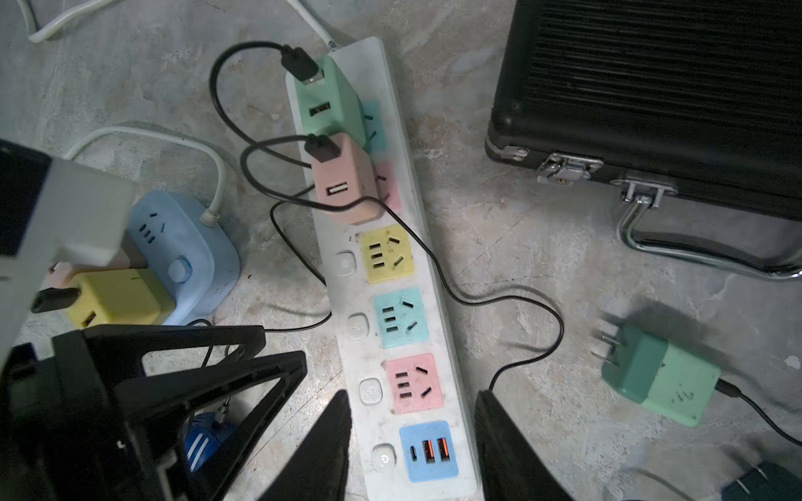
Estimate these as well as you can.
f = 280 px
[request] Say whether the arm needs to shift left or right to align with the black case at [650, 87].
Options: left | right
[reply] right
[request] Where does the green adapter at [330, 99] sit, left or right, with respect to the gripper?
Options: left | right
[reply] left
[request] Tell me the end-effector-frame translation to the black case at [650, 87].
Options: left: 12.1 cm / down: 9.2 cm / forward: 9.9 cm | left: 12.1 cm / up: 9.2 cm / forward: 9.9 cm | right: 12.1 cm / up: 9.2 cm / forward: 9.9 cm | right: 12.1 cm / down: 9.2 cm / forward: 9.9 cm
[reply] right: 12.1 cm / up: 9.2 cm / forward: 9.9 cm
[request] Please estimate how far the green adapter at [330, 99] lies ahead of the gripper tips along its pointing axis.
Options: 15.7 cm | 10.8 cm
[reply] 10.8 cm
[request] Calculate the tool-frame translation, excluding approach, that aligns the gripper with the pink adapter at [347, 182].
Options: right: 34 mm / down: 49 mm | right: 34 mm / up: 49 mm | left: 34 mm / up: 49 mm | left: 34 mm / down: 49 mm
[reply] left: 34 mm / up: 49 mm
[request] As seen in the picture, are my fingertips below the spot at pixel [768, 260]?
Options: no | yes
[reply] yes
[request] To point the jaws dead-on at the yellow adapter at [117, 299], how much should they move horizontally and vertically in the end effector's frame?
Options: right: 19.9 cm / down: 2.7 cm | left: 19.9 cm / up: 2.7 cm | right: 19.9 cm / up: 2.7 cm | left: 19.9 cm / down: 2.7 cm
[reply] left: 19.9 cm / down: 2.7 cm
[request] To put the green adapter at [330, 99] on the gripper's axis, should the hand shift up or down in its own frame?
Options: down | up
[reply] up
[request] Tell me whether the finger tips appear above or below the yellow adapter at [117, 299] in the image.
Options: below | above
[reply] below
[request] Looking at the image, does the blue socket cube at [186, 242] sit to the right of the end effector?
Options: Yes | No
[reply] No
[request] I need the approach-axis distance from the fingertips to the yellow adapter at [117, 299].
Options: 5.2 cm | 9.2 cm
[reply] 9.2 cm
